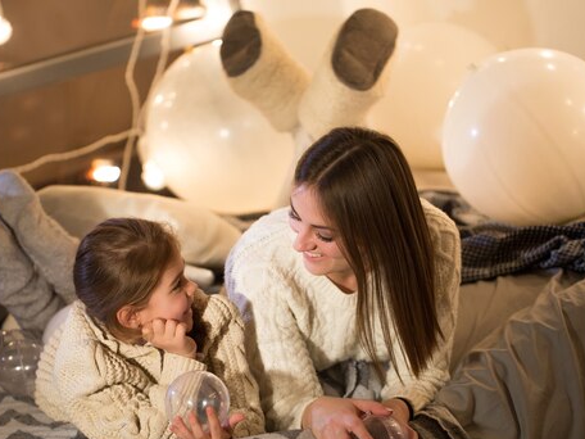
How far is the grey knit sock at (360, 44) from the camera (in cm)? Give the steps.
Edge pixels: (382, 12), (343, 84)
Physical span ≈ 20.1 cm
Apparent span = √((382 − 343)² + (84 − 12)²) = 82 px
Focal length ≈ 950 px
Depth = focal length × physical span / apparent span = 950 × 20.1 / 82 = 232.9 cm
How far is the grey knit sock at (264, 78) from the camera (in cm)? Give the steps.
Edge pixels: (222, 35), (298, 124)
Physical span ≈ 31.5 cm
Apparent span = √((298 − 222)² + (124 − 35)²) = 117 px
Depth = focal length × physical span / apparent span = 950 × 31.5 / 117 = 255.8 cm
